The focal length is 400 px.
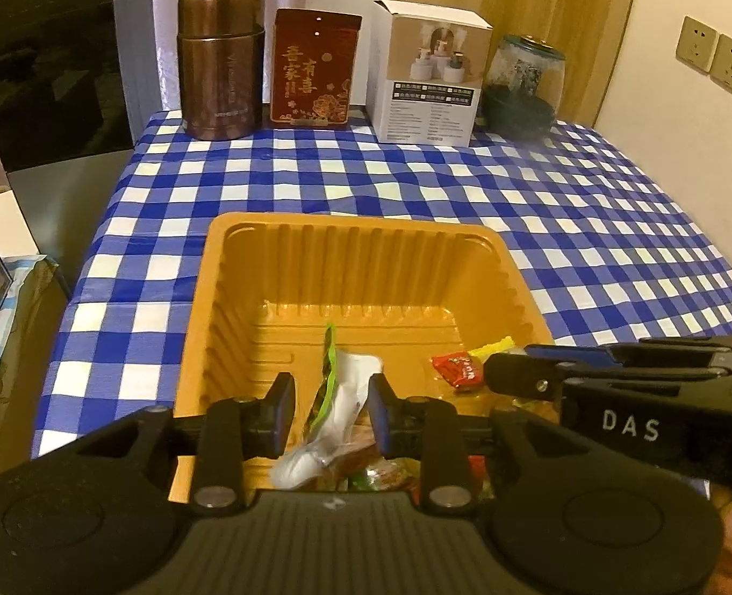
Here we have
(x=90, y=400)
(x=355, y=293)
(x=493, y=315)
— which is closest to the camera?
(x=90, y=400)

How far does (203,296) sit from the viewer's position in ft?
0.692

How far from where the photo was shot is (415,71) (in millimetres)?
444

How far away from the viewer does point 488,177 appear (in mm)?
484

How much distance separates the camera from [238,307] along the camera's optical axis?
0.254 meters

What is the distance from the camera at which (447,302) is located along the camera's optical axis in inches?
12.74

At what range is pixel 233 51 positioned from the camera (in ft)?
1.302

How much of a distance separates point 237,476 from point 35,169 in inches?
32.93

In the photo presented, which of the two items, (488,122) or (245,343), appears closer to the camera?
(245,343)

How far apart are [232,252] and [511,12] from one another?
0.618m

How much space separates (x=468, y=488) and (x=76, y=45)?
758 mm

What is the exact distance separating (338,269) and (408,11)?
1.156 feet

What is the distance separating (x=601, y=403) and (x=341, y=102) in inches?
19.50

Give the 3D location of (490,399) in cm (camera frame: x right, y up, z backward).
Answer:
(8.8, -7.2, -26.6)

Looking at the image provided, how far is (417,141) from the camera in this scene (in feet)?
1.708

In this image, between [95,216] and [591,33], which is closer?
[591,33]

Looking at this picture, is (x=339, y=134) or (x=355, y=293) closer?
(x=355, y=293)

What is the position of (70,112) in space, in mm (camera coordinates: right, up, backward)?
(-520, 329, -510)

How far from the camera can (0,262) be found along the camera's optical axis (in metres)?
0.534

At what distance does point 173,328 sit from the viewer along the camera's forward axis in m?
0.268

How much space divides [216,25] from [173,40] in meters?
1.018

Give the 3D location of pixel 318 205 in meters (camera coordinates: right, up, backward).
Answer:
(-0.048, 0.094, -0.397)

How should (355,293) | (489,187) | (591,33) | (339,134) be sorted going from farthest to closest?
(591,33)
(339,134)
(489,187)
(355,293)
